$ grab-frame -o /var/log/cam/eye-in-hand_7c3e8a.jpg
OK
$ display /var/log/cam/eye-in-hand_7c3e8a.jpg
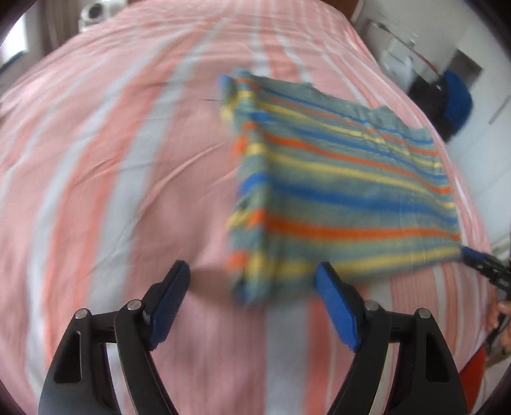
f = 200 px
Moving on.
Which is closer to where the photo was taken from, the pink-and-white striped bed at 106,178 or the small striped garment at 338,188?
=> The pink-and-white striped bed
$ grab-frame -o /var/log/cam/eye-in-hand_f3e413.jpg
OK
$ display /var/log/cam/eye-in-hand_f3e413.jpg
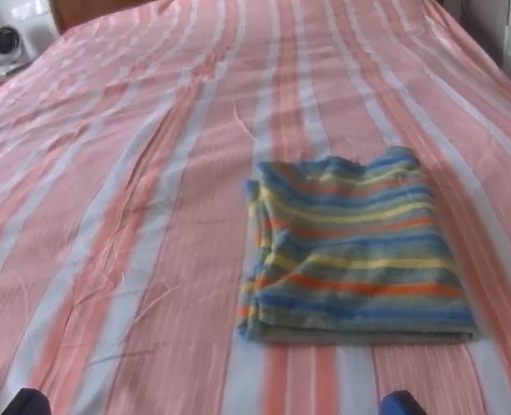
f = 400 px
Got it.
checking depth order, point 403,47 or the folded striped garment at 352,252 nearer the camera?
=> The folded striped garment at 352,252
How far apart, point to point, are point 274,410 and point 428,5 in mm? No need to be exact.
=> Roughly 1573 mm
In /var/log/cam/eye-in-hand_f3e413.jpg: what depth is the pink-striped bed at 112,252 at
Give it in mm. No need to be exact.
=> Roughly 382 mm
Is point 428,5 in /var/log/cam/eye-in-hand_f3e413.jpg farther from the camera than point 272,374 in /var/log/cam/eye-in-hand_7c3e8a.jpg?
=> Yes
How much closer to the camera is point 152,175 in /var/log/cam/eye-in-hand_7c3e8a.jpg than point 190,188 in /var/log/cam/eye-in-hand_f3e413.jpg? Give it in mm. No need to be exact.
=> 334 mm
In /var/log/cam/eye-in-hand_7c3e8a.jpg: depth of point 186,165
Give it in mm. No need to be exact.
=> Roughly 144 mm
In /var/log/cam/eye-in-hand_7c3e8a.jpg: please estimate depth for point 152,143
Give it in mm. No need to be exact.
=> Roughly 147 mm
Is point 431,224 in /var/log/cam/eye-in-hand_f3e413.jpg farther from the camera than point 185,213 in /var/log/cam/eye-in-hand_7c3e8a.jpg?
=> Yes
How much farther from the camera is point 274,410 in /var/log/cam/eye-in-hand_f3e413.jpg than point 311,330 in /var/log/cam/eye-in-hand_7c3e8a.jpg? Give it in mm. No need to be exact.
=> 133 mm
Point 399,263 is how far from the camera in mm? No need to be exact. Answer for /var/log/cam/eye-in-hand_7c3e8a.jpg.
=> Roughly 143 mm
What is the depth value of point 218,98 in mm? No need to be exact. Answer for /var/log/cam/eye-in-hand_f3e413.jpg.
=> Roughly 719 mm
